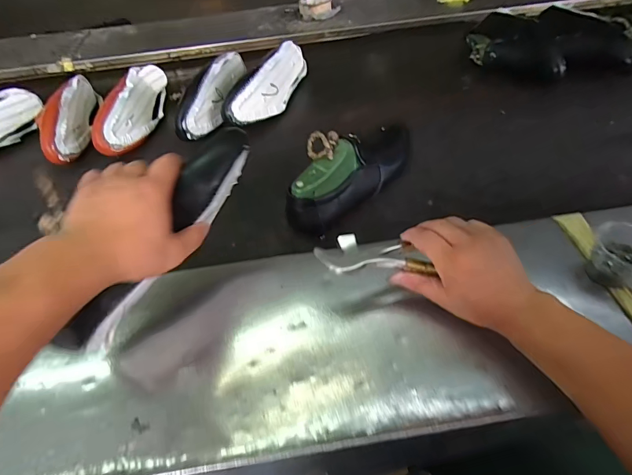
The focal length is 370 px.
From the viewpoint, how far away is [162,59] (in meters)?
0.949

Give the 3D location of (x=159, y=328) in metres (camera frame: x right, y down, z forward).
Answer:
(-0.184, 0.106, 0.439)

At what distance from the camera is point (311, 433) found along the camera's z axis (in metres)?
0.344

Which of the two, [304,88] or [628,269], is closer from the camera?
[628,269]

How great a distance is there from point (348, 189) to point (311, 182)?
6.1cm

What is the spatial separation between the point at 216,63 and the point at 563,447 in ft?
2.998

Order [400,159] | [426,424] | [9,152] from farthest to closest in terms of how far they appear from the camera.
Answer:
[9,152] > [400,159] > [426,424]

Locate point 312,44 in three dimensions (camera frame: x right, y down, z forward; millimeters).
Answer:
(-10, -492, 958)

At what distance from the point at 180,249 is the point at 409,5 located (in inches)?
41.66

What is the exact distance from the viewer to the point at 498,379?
36.1cm

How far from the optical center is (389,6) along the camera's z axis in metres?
1.096

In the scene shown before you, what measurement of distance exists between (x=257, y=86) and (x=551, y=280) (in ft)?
1.920

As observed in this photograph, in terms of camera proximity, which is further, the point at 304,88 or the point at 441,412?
the point at 304,88

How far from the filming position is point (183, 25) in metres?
1.125

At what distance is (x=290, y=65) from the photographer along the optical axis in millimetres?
798

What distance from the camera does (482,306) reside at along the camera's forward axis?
0.355m

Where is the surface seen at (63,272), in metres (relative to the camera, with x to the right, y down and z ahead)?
(-0.168, 0.023, 0.249)

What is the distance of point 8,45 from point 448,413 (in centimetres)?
137.8

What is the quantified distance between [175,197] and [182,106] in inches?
15.57

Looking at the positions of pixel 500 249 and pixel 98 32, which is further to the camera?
pixel 98 32

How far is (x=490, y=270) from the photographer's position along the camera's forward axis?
34.9 centimetres

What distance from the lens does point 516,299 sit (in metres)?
0.339

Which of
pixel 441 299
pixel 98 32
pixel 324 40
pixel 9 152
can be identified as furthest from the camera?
pixel 98 32
